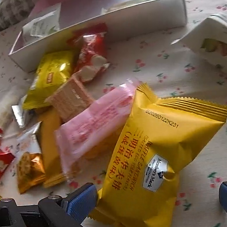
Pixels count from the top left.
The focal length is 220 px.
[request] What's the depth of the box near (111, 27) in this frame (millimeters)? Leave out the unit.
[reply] 253
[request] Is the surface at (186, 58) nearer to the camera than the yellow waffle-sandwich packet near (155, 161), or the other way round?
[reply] yellow waffle-sandwich packet near (155, 161)
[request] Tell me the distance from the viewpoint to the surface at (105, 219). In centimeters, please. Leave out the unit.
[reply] 13.9
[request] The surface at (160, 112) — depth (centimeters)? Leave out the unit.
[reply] 12.9
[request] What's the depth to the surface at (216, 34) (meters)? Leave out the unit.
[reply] 0.171
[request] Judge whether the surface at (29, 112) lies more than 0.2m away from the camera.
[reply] Yes.
